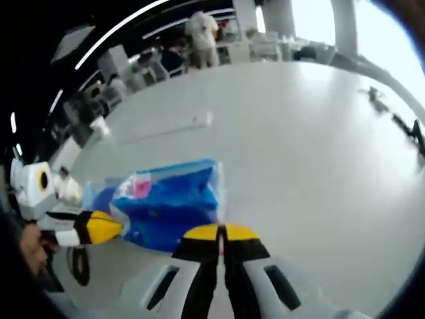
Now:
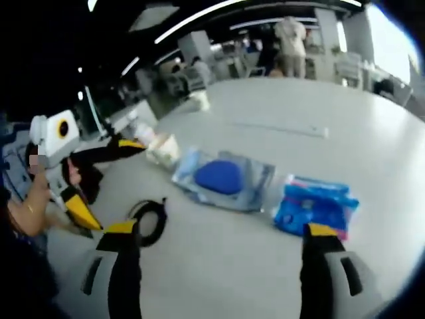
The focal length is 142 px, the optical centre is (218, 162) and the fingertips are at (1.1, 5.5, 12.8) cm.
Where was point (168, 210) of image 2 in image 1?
[86, 250]
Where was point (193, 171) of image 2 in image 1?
[92, 205]
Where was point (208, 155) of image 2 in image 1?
[99, 186]
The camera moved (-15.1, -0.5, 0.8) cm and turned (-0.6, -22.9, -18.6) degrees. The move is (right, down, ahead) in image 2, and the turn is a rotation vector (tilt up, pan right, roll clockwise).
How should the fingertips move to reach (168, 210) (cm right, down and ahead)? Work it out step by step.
In image 1: (86, 250)
Lens distortion: too large to triangulate
Depth by eye ≈ 27.4 cm
Right of the camera ≈ -10.6 cm
Down from the camera ≈ 10.1 cm
Offset = (right, down, depth) − fingertips = (-10.6, 10.1, 27.4) − (1.1, 5.5, 12.8) = (-11.7, 4.6, 14.6) cm
Is that point where the fingertips would close? no
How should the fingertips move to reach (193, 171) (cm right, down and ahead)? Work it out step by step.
In image 1: (92, 205)
Lens distortion: too large to triangulate
Depth by eye ≈ 32.3 cm
Right of the camera = (x − centre x) × depth ÷ focal length = (193 − 218) × 32.3 ÷ 142 = -5.7 cm
Down from the camera = (y − centre y) × depth ÷ focal length = (171 − 162) × 32.3 ÷ 142 = 2.0 cm
Offset = (right, down, depth) − fingertips = (-5.7, 2.0, 32.3) − (1.1, 5.5, 12.8) = (-6.8, -3.5, 19.5) cm
Is that point where the fingertips would close? no
